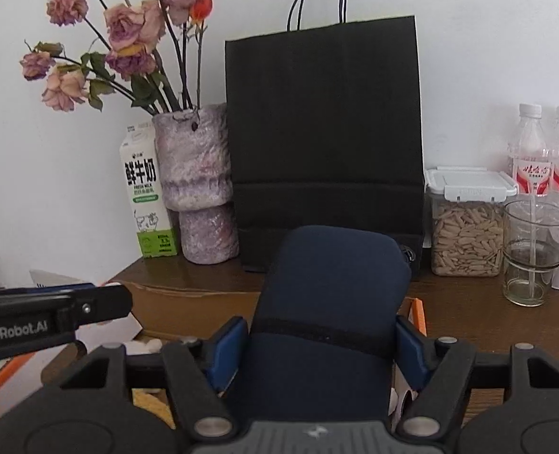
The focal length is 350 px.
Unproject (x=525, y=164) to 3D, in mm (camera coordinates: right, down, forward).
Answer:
(324, -88, 384)

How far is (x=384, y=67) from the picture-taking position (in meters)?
0.363

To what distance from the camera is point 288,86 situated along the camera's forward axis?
1.401ft

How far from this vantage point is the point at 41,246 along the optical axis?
0.978m

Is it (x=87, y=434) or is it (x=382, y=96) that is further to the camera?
(x=382, y=96)

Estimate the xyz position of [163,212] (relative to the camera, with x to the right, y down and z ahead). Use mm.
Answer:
(-202, -25, 590)

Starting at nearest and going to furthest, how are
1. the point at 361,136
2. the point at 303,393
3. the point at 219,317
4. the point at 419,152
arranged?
the point at 303,393 → the point at 219,317 → the point at 419,152 → the point at 361,136

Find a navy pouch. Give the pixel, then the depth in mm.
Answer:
(332, 305), 120 mm

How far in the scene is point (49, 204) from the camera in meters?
0.878

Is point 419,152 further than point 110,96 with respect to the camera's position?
No

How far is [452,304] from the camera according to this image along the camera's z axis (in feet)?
1.225

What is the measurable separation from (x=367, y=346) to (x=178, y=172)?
1.462ft

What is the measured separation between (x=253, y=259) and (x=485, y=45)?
0.467 meters

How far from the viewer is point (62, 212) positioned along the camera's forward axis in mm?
862

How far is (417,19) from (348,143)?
0.746ft

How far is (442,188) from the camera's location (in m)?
0.386

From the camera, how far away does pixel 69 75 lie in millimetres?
419

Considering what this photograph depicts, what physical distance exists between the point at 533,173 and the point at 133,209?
637 mm
